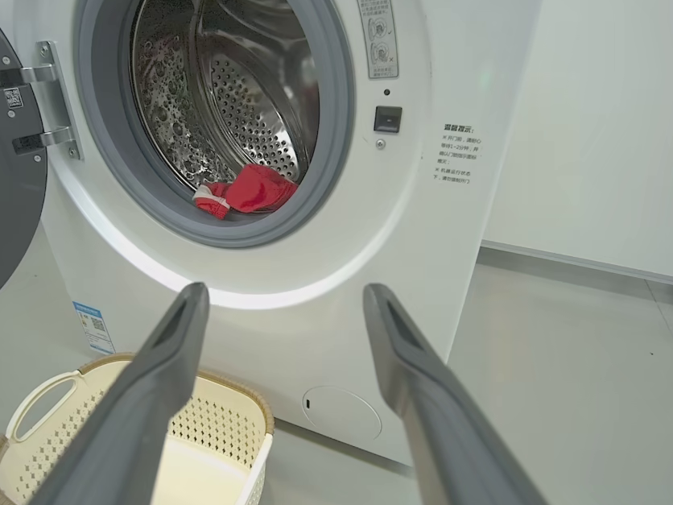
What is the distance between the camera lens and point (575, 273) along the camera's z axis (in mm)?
1016

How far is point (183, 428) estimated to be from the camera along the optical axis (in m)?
0.521

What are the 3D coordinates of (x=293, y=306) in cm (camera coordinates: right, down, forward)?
(-4.8, 6.0, 43.9)

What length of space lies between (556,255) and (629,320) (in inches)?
7.17

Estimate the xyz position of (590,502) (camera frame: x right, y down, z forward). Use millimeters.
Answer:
(321, 318, 542)

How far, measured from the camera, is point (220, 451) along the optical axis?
0.511m

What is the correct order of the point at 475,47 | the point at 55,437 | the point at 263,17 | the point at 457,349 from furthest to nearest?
the point at 457,349, the point at 263,17, the point at 55,437, the point at 475,47

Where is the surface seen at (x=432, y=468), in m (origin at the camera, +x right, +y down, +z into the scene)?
(0.015, 0.034, 0.065)

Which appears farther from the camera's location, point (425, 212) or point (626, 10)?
point (626, 10)

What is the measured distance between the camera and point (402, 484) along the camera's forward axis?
20.72 inches

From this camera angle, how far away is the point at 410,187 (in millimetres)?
346

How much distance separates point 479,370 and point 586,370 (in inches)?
7.38

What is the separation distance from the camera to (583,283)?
0.983 meters

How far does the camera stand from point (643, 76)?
0.746m

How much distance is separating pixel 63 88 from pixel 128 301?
28.6 cm

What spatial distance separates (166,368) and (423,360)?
1.95 inches

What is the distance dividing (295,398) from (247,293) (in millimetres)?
159

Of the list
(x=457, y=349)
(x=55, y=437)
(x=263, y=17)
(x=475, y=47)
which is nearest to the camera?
(x=475, y=47)

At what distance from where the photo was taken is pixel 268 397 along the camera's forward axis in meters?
0.536

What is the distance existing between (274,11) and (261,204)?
14.25 inches

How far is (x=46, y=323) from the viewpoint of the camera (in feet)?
2.341

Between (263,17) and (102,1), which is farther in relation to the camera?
(263,17)

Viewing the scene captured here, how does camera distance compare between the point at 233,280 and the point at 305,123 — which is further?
the point at 305,123
